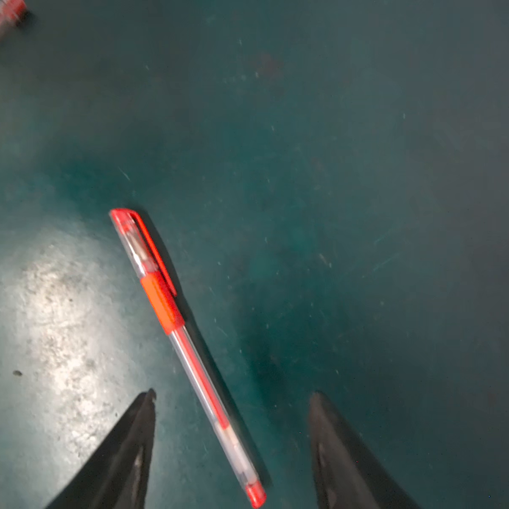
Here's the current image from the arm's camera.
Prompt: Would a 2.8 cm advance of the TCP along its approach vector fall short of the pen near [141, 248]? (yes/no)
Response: yes

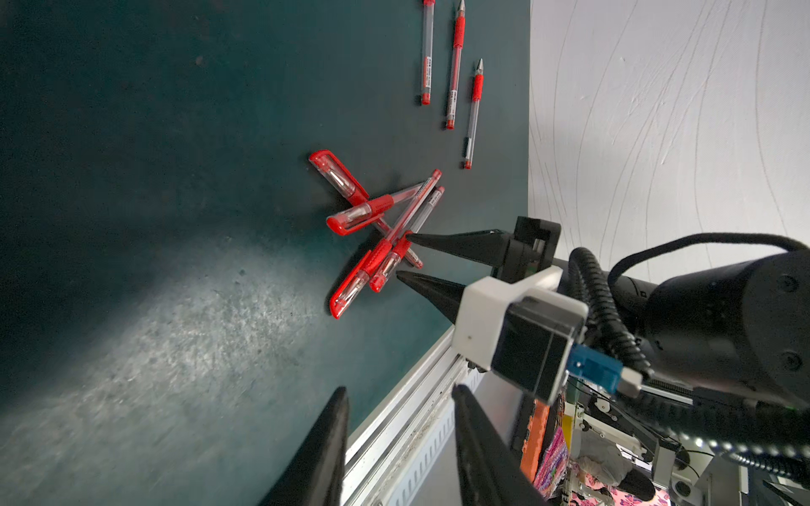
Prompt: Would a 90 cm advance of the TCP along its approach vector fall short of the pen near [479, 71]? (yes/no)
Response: no

